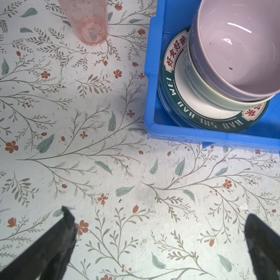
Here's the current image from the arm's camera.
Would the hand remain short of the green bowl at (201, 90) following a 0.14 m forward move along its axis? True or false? True
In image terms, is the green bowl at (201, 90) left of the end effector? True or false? False
